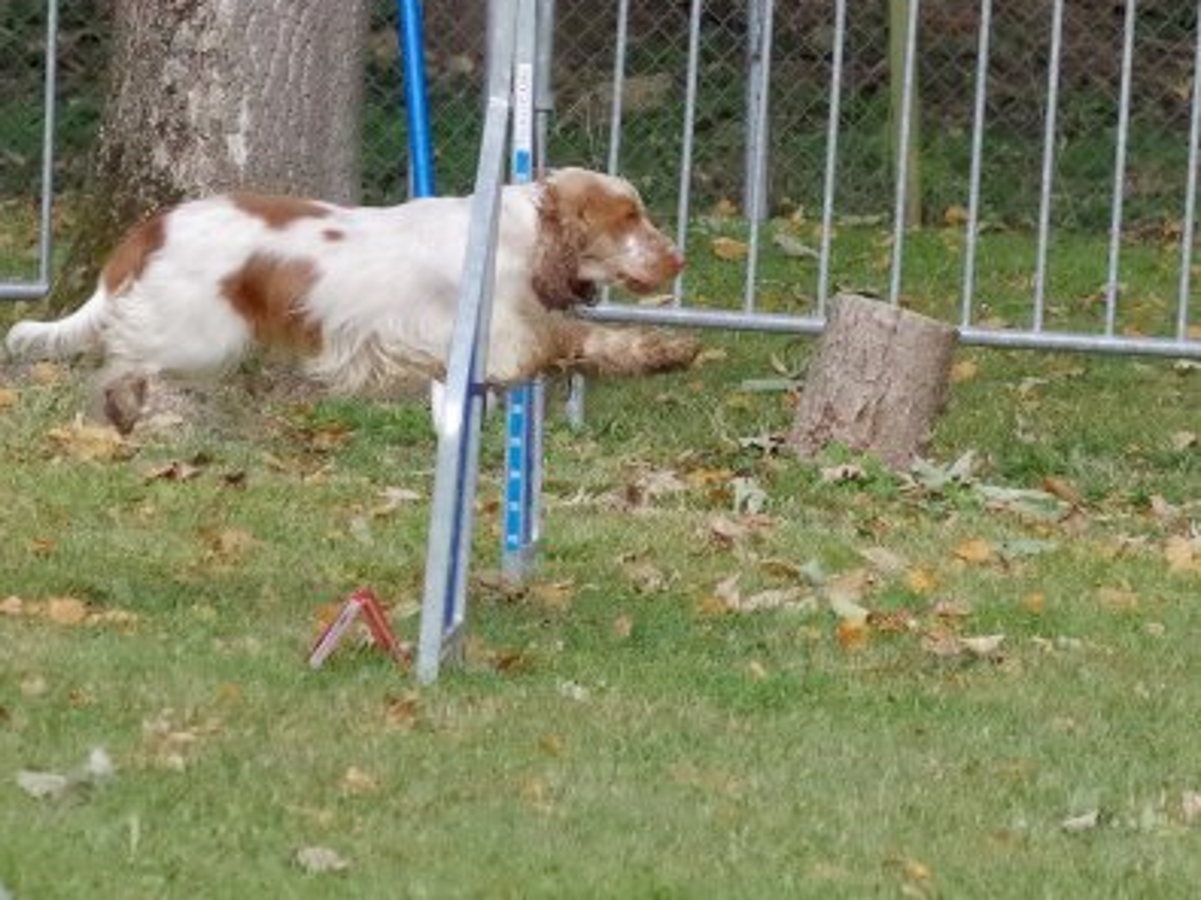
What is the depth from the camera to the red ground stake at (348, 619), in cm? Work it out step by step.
Edges: (308, 657), (405, 657)
Actual span across the line of sight ~ 18.9 cm
Apparent span = 405 - 308 = 97 px
Focal length ~ 6310 px
Depth = focal length * actual span / apparent span = 6310 * 18.9 / 97 = 1229.5 cm
